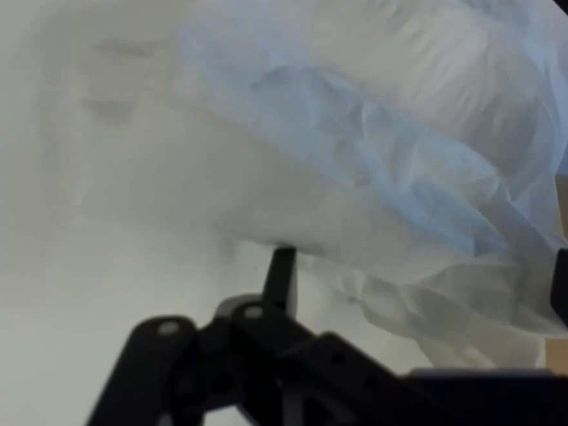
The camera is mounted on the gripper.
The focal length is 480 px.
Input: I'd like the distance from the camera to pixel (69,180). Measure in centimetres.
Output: Depth: 15.4cm.
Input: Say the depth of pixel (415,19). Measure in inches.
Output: Its depth is about 7.0in.
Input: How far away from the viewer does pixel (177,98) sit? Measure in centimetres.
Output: Pixel (177,98) sits about 15.1cm away.
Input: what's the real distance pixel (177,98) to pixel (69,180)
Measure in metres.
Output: Just about 0.042m.
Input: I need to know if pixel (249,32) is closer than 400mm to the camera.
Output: yes
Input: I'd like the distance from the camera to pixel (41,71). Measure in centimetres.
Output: It's roughly 14.5cm from the lens.
